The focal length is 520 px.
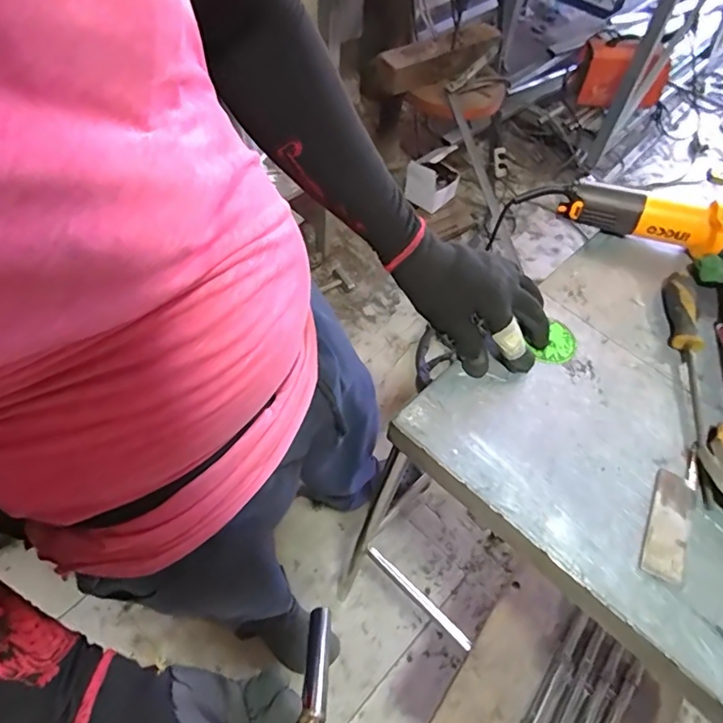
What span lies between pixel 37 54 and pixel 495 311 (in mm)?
425

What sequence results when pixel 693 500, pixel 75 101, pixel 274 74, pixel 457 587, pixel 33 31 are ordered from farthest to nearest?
pixel 457 587, pixel 693 500, pixel 274 74, pixel 75 101, pixel 33 31

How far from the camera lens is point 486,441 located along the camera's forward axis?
51.9 cm

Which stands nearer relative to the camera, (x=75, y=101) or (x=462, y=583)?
(x=75, y=101)

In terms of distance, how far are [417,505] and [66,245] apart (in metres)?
1.274

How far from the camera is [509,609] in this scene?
0.821 metres

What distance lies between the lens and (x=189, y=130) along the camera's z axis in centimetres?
27.7

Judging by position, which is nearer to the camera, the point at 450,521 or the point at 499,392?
the point at 499,392

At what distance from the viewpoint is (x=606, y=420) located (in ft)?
1.775

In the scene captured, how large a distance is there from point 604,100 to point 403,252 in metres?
2.357

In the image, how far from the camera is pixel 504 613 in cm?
81.5

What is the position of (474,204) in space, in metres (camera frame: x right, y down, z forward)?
(0.481, -0.662, 2.214)

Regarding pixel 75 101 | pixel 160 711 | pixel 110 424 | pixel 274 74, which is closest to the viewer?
pixel 75 101

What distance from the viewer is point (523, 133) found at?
2431mm

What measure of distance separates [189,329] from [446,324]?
0.315 metres

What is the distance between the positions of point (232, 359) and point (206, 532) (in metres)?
0.142

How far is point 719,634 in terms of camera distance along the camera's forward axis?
1.402ft

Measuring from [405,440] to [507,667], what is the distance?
48.2 centimetres

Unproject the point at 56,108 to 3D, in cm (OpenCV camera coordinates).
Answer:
(-11.7, -9.7, 20.6)

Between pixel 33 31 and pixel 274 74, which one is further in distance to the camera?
pixel 274 74

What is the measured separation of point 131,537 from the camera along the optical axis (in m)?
0.363

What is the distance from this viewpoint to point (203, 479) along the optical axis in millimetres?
384

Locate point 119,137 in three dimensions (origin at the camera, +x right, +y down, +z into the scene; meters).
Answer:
(-0.105, -0.097, 0.234)
